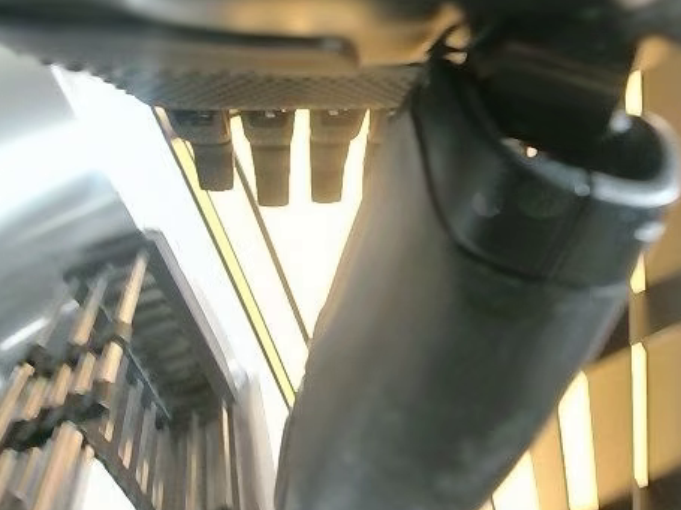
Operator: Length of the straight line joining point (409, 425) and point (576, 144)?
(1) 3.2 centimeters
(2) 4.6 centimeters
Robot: (2) 4.6 centimeters
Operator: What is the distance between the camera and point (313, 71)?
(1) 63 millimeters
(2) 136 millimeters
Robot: (1) 63 millimeters
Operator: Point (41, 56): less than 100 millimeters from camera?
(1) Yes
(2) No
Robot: (1) Yes
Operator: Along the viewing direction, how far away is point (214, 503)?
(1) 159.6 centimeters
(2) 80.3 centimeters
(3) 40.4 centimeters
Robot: (3) 40.4 centimeters
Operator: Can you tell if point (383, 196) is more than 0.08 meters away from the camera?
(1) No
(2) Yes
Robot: (1) No
